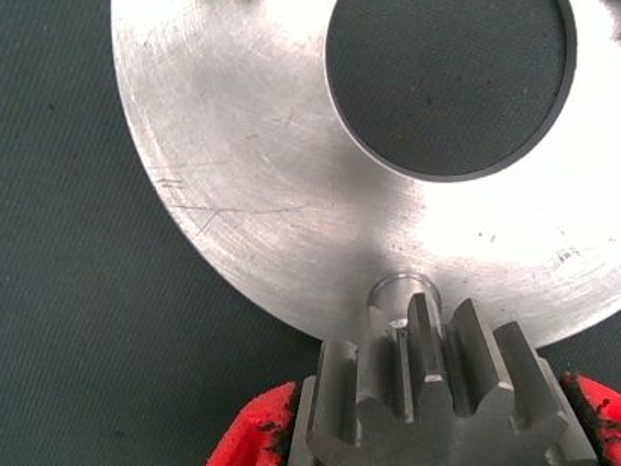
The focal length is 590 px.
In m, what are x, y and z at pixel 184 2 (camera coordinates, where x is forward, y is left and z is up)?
(0.121, 0.025, 0.046)

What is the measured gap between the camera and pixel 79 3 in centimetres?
13.0

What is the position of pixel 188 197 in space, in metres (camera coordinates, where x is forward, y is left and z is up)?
(0.132, 0.026, 0.008)

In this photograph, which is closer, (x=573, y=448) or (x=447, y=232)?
(x=573, y=448)

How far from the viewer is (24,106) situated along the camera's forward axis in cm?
13.7

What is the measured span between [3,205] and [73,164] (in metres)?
0.021

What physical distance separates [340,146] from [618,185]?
60 millimetres

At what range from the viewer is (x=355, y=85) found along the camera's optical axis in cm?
12.6

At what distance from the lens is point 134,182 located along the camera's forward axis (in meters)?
0.138

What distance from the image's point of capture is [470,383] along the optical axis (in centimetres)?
7.4

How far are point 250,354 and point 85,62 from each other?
2.99 inches

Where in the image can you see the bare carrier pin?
(403,301)

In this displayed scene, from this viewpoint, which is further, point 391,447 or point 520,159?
point 520,159

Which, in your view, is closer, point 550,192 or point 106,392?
point 550,192

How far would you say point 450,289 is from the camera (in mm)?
129

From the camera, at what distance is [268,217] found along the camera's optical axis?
0.430 feet

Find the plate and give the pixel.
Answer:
[255, 174]

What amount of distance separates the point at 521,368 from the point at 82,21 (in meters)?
0.113

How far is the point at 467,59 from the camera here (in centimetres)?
12.2
